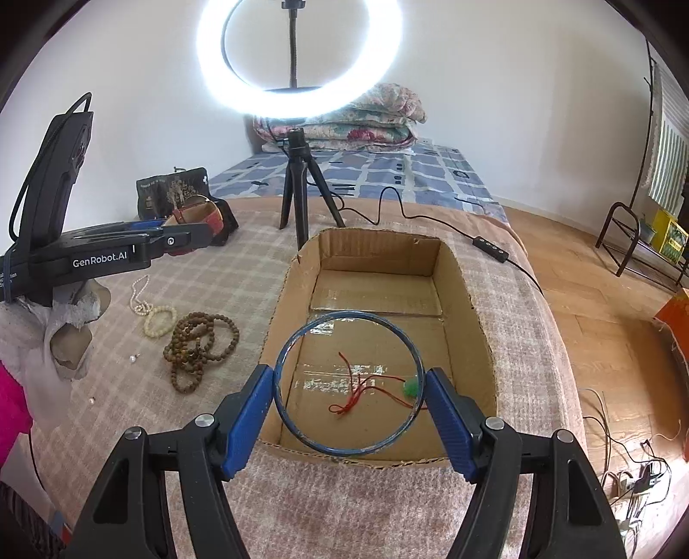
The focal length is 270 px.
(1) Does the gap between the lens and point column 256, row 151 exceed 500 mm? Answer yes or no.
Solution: Yes
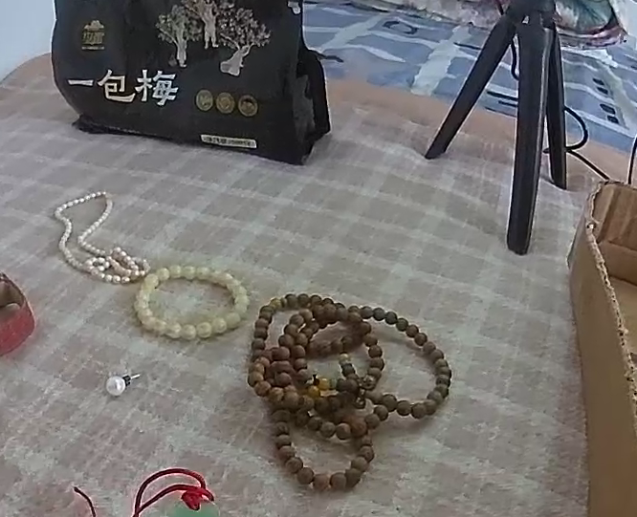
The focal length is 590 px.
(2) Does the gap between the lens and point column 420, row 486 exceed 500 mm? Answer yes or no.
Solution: No
